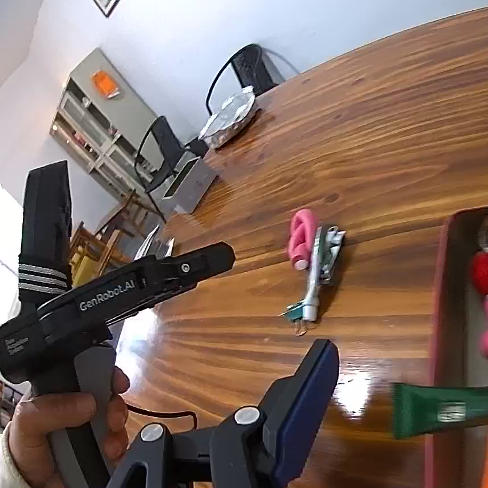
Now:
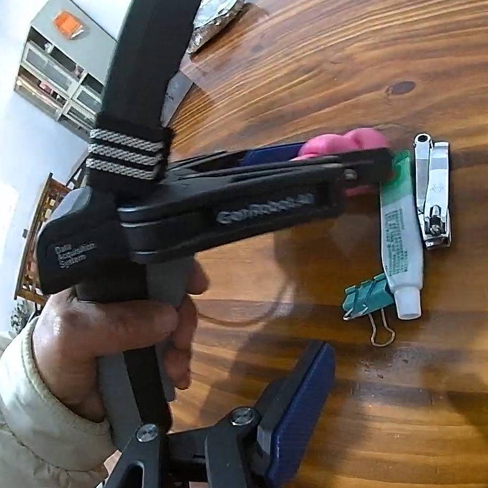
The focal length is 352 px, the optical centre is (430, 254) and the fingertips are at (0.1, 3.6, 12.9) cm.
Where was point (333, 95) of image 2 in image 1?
[298, 200]
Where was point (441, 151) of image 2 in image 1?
[338, 236]
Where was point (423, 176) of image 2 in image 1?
[327, 250]
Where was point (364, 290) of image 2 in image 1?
[294, 306]
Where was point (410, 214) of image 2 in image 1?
[317, 268]
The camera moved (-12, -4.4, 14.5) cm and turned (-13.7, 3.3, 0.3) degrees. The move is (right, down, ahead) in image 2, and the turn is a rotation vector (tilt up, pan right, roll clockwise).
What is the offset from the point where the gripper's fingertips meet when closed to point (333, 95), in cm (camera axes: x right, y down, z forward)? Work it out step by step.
In image 1: (298, 200)
Lens distortion: large, but it has little effect on this depth
Without the rotation = (298, 200) rotated by (13.7, -3.3, -0.3) degrees = (263, 107)
Shift in x = 263 - 333 = -70 px
Pixels from centre = 263 - 430 = -167 px
Depth = (focal length × move right - pixels from centre × move ahead) / shift = (352 × (-12) - (-167) × 14.5) / (-70) = (-4224 - (-2421.5)) / (-70) = -1802.5 / (-70) = 25.8 cm
Right of the camera ≈ -7.9 cm
Down from the camera ≈ -13.0 cm
From the fingertips = (right, down, depth) - fingertips = (-7.9, -13.0, 25.8) - (0.1, 3.6, 12.9) = (-8.0, -16.6, 12.9) cm
Between the fingers? no
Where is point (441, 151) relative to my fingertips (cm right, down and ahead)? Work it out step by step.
In image 1: (338, 236)
Lens distortion: small
Without the rotation = (338, 236) rotated by (13.7, -3.3, -0.3) degrees = (311, 148)
Shift in x = 311 - 441 = -130 px
Pixels from centre = 311 - 430 = -119 px
Depth = (focal length × move right - pixels from centre × move ahead) / shift = (352 × (-12) - (-119) × 14.5) / (-130) = (-4224 - (-1725.5)) / (-130) = -2498.5 / (-130) = 19.2 cm
Right of the camera ≈ 0.6 cm
Down from the camera ≈ -5.8 cm
From the fingertips = (right, down, depth) - fingertips = (0.6, -5.8, 19.2) - (0.1, 3.6, 12.9) = (0.5, -9.4, 6.3) cm
Between the fingers? no
